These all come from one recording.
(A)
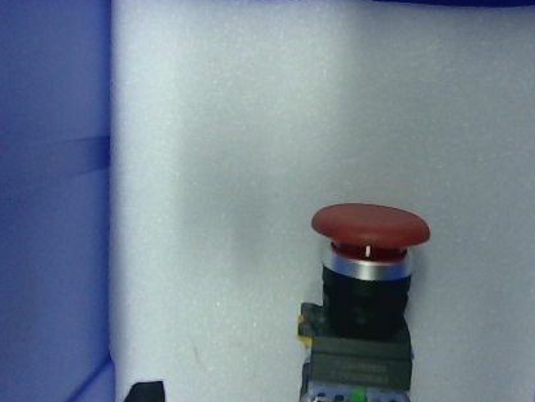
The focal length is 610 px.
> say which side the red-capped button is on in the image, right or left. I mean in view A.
right
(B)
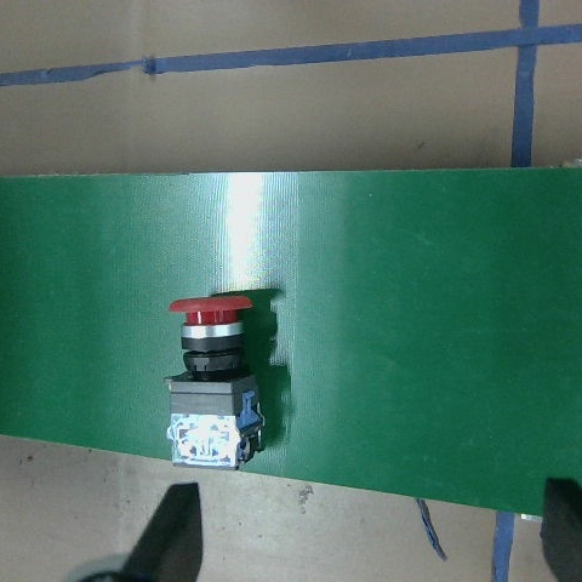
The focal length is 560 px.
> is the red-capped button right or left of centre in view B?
left
